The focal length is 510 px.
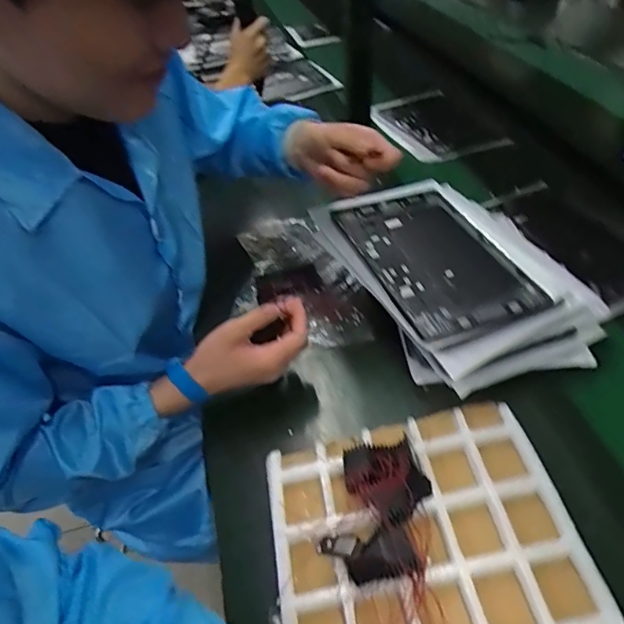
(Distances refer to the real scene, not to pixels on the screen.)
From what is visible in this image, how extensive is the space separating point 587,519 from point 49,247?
0.553 meters

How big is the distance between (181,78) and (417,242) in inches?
13.77

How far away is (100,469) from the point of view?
52.1 cm

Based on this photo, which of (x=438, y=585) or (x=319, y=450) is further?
(x=319, y=450)

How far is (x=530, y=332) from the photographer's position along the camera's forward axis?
0.557 m

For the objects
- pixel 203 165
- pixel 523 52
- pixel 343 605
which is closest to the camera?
pixel 343 605

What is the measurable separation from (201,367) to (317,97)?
3.042 feet

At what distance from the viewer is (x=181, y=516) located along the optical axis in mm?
695

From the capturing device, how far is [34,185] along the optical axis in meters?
0.418

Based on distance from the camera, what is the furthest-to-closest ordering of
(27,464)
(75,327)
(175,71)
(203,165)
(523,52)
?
(523,52)
(203,165)
(175,71)
(27,464)
(75,327)

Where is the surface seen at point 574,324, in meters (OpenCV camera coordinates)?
(0.291, 0.014, 0.570)

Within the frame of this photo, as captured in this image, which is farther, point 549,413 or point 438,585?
point 549,413

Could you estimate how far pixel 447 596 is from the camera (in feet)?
1.348

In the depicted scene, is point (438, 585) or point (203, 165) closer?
point (438, 585)

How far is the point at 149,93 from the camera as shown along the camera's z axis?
0.434m

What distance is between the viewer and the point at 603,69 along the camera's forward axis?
1.281 metres

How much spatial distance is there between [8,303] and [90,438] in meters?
0.174

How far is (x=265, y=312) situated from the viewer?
545 millimetres

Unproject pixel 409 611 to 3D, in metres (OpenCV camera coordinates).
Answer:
(0.075, 0.232, 0.397)

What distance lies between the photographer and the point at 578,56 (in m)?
1.305

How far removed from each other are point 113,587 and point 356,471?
0.719ft

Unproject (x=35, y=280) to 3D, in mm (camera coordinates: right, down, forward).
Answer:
(-227, -26, 423)

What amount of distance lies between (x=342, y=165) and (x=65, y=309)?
0.311 m
